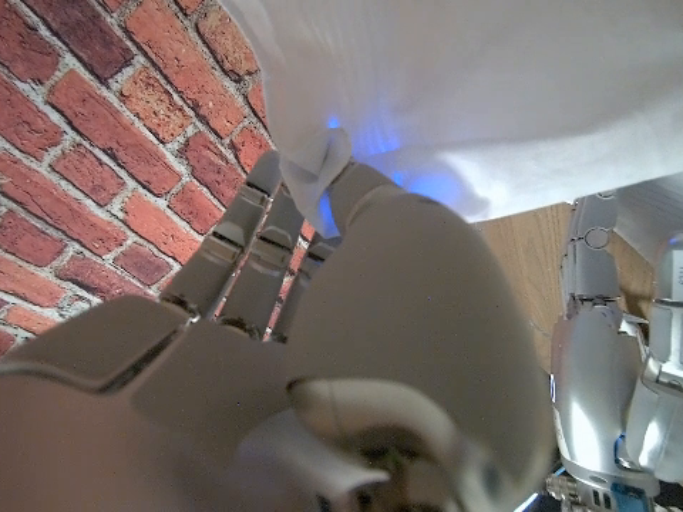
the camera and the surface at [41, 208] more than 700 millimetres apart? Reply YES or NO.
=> NO.
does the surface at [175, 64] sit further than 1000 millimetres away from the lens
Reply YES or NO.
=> NO.
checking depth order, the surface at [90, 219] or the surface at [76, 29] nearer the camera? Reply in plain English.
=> The surface at [76, 29] is nearer.
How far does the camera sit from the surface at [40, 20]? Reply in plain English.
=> Maybe 346 millimetres.
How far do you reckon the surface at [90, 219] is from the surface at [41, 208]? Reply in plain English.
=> That's roughly 59 millimetres.
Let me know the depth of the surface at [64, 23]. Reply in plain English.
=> The surface at [64, 23] sits about 355 millimetres away.
